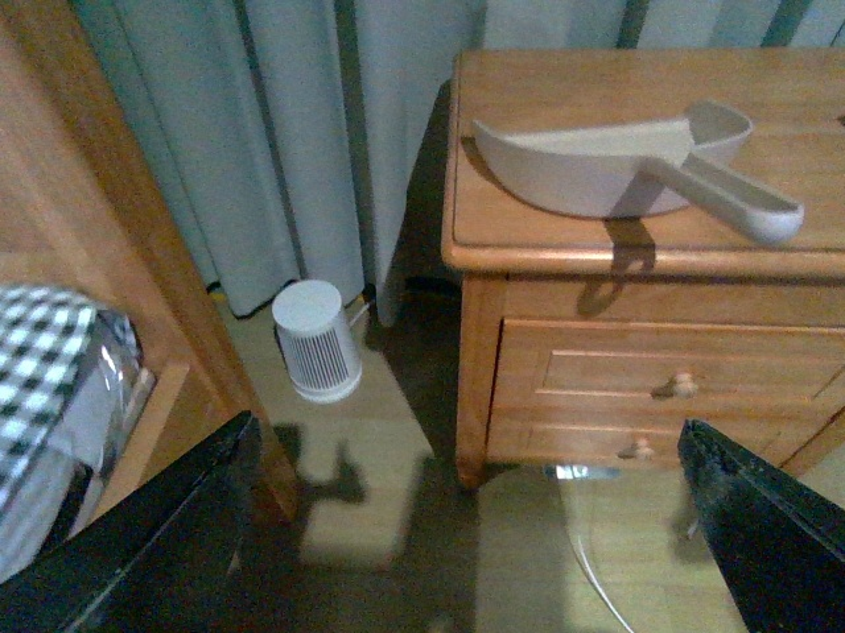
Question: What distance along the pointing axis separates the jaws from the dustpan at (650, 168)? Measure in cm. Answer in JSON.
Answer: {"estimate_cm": 29.4}

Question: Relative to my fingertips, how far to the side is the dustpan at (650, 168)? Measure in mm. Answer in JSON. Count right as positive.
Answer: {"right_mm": 151}

